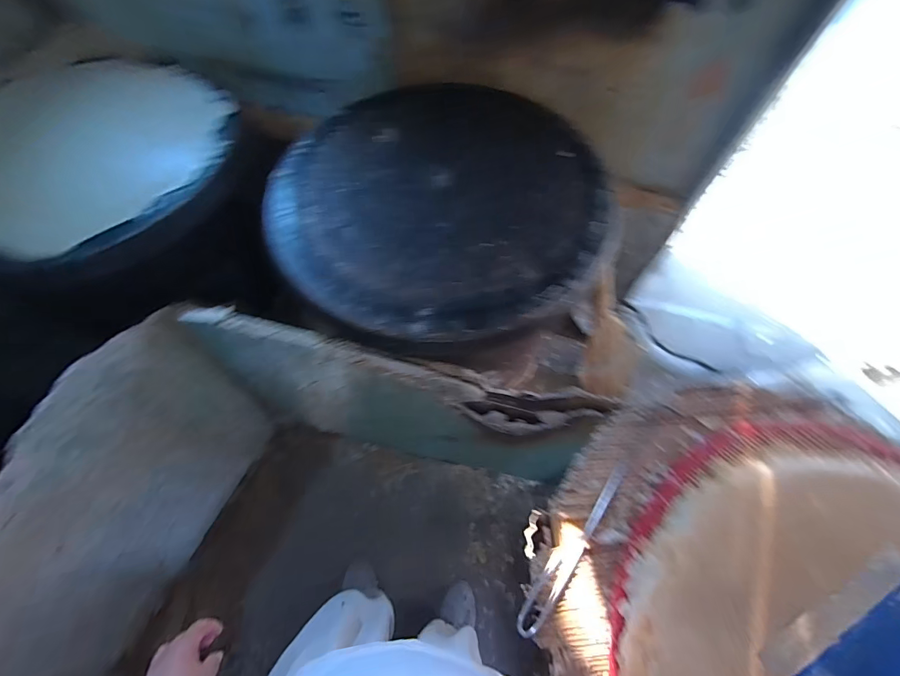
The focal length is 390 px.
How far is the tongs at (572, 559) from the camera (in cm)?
53.2
